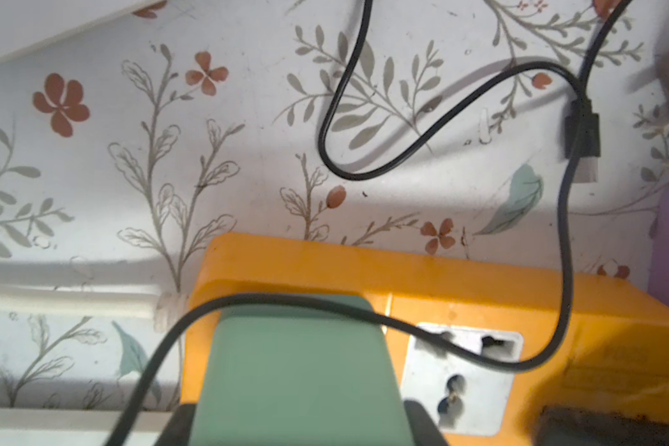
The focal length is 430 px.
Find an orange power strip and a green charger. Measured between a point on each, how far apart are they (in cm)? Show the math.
Orange power strip: pixel (631, 359), depth ≈ 11.9 cm
Green charger: pixel (299, 413), depth ≈ 7.6 cm
Gap in the image plane ≈ 9.2 cm
Depth gap = 11.9 − 7.6 = 4.3 cm
Distance = √(gap in the image plane² + depth gap²) = √(9.2² + 4.3²) = 10.2 cm
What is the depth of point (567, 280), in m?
0.127
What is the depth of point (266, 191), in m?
0.136
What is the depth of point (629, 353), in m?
0.119
